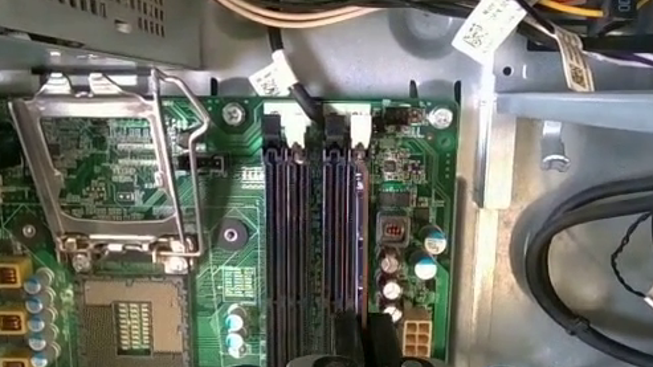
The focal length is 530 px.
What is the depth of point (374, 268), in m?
0.187
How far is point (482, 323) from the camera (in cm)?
21.0
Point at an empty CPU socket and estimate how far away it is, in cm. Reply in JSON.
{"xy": [134, 326], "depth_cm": 19.7}
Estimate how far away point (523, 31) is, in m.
0.171
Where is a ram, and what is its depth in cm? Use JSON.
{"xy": [359, 245], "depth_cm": 18.3}
